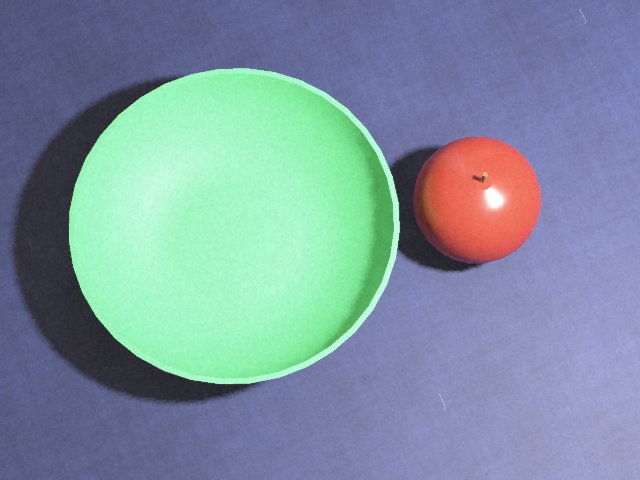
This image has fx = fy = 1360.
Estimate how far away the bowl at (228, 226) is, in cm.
73.6
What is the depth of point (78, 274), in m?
0.730
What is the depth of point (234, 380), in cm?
71.3
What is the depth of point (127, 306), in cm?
74.8
